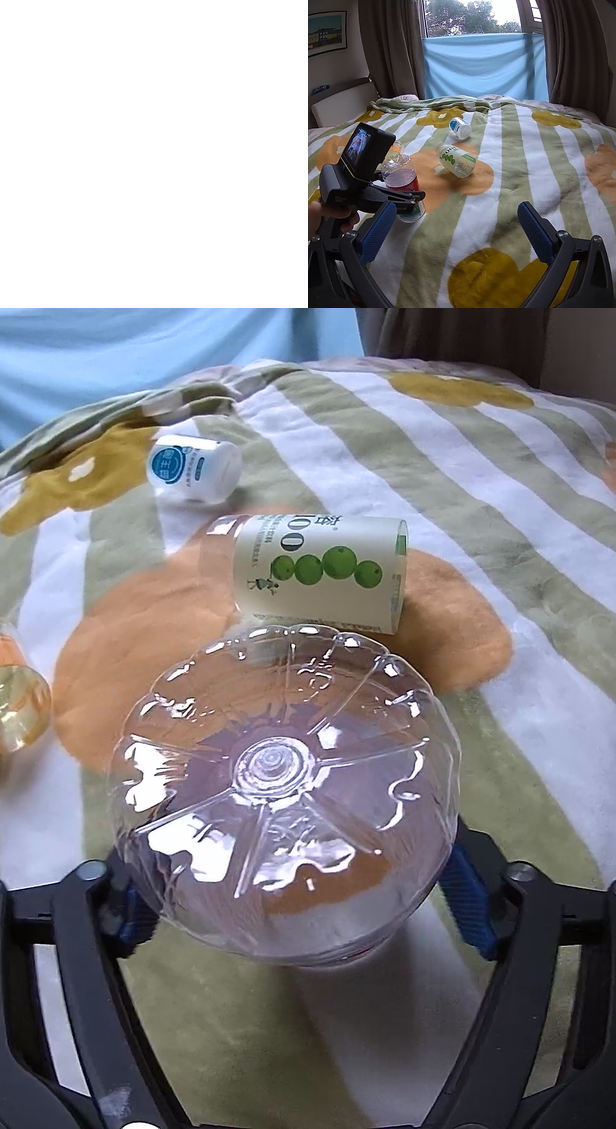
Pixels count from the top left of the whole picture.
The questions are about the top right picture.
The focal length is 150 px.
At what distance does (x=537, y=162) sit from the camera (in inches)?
14.79

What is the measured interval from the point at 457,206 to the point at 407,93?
3.747 feet

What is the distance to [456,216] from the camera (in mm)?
258

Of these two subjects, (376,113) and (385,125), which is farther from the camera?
(376,113)

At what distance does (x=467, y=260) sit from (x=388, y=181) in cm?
18.4

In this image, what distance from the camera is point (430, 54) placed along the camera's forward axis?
106.2cm

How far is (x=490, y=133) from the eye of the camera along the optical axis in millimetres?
538

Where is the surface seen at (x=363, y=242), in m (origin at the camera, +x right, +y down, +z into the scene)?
(-0.055, 0.049, 0.057)

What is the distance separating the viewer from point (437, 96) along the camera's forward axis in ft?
4.224

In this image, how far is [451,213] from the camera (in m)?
0.265

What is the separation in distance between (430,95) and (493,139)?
1.021m

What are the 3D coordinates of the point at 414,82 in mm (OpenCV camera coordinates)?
(-400, -624, 1111)

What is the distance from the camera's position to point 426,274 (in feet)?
0.544

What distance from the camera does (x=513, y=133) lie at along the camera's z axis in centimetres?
50.6

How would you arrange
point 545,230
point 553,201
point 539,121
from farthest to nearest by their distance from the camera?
point 539,121
point 553,201
point 545,230

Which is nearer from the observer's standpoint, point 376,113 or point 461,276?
point 461,276

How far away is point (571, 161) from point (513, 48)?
3.419ft
